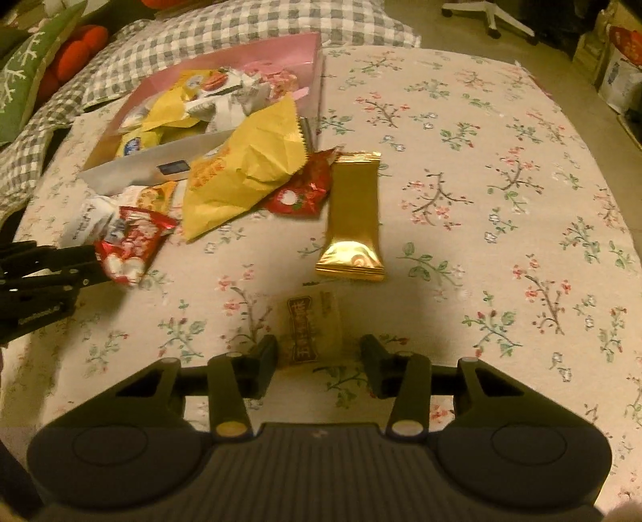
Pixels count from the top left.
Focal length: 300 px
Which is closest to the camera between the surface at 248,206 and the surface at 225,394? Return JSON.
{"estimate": "surface at 225,394"}
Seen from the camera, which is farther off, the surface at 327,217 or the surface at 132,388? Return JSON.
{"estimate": "surface at 327,217"}
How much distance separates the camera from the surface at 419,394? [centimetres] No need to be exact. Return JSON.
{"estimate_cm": 7}
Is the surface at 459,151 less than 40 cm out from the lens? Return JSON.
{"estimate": true}
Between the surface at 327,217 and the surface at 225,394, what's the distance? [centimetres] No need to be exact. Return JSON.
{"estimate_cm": 16}
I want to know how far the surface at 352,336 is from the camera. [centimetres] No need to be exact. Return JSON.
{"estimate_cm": 17}
